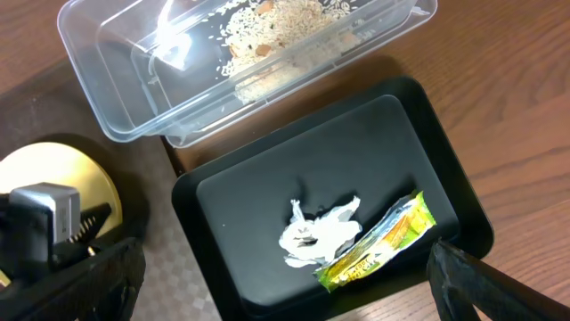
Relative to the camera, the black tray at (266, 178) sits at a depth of 32.1 centimetres.
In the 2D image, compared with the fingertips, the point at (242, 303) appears lower.
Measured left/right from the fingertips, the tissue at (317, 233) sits 3.5 centimetres right.
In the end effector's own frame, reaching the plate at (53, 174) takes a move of 28.5 centimetres left, 9.3 centimetres down and 24.1 centimetres forward.
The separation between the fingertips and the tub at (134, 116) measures 23.3 centimetres.
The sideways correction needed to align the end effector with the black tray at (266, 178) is 1.9 centimetres left.
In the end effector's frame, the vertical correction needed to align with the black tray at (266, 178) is 8.2 centimetres down.
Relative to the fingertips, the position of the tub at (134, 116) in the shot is higher.
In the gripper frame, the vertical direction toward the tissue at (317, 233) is down.
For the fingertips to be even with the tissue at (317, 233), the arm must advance 16.7 centimetres.
